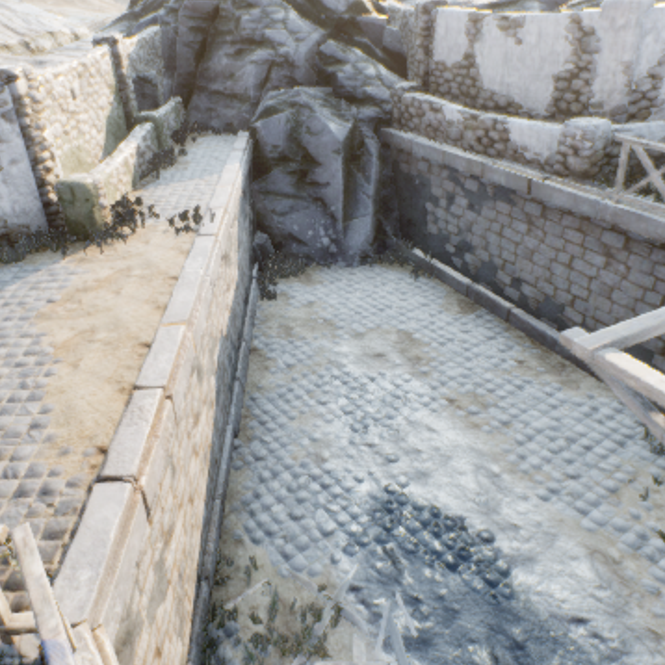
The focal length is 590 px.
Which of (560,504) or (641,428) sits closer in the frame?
(560,504)

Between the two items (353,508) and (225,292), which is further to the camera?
(225,292)

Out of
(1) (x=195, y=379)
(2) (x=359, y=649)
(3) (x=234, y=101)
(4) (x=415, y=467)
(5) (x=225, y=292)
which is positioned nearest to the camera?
(2) (x=359, y=649)

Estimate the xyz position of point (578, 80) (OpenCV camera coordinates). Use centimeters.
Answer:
(500, -522, 1247)

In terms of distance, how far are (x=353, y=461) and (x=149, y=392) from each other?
188 inches

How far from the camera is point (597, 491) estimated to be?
9.91m

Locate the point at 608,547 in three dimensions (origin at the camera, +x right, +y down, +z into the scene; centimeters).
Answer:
(381, 296, 906)

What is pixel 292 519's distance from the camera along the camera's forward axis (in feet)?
31.3

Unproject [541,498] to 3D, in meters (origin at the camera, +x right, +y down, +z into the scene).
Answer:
(3.17, 2.52, 9.80)

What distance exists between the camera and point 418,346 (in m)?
13.5

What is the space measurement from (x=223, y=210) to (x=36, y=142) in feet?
12.3

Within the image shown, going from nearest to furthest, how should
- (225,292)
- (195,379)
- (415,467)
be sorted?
1. (195,379)
2. (415,467)
3. (225,292)

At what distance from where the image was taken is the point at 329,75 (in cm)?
1729

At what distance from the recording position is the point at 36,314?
8.68 meters

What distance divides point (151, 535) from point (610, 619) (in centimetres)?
588

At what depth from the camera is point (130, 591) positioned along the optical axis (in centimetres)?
545

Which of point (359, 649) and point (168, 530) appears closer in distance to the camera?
point (168, 530)

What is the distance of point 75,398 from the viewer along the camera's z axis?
6.90 m

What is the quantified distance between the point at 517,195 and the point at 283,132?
22.4ft

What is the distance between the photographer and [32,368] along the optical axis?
294 inches

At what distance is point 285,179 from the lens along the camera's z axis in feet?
55.3

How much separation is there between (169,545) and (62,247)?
6.15 meters

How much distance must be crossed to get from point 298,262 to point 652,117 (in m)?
8.78
